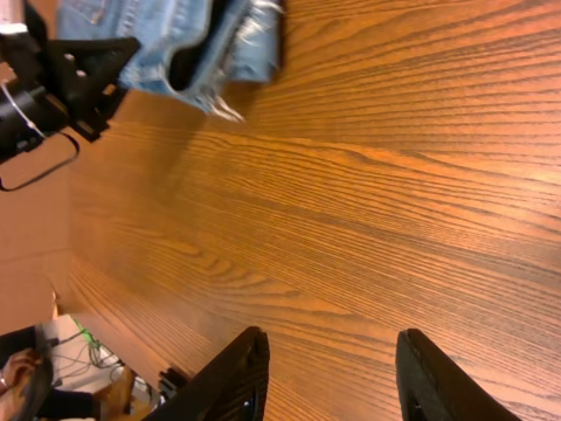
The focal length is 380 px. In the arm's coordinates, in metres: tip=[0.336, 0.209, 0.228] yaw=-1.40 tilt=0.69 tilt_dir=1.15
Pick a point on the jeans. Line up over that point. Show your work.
Jeans: pixel (208, 39)
Where the gripper would land: (509, 238)
Offset right in the picture ≈ -0.280 m
Offset up in the picture ≈ 0.189 m
Picture right, in the arm's axes = (cos(yaw), sin(yaw)) = (cos(-1.40), sin(-1.40)) = (0.170, -0.985)
Picture up, in the arm's axes = (-sin(yaw), cos(yaw)) = (0.985, 0.170)
Move = offset right × picture right + offset up × picture up = -0.280 × (0.170, -0.985) + 0.189 × (0.985, 0.170) = (0.139, 0.308) m
Goal = tip + move = (0.336, 0.209) + (0.139, 0.308) = (0.475, 0.517) m
Length of the move = √(0.139² + 0.308²) = 0.338 m
Lined up before the move (within 0.02 m)? 0.338 ≥ 0.02, so no
